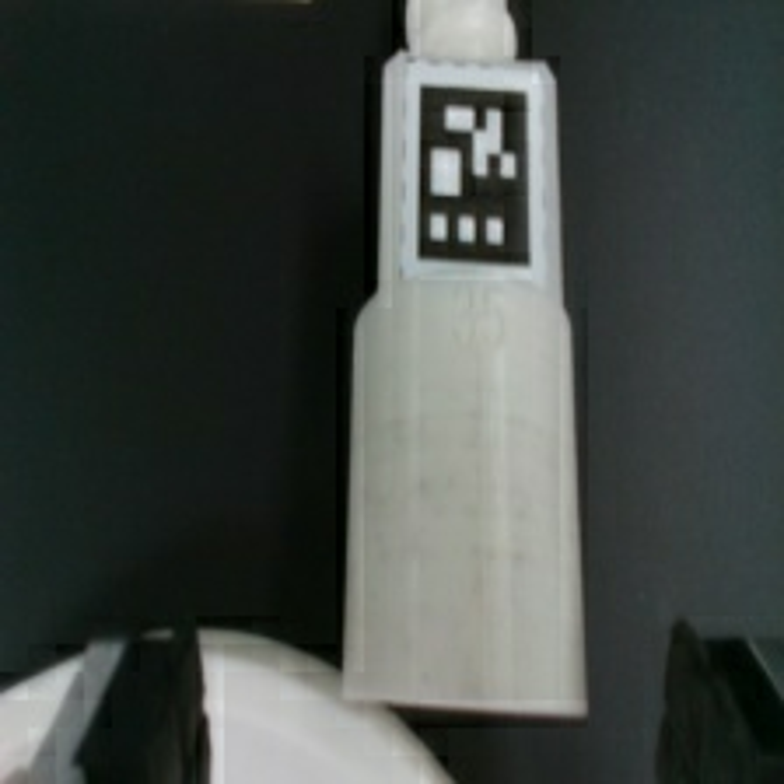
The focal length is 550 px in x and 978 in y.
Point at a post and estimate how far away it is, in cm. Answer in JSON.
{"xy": [467, 491], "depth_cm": 8.3}
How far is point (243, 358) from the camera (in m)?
0.128
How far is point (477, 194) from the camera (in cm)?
9.5
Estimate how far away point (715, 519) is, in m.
0.128
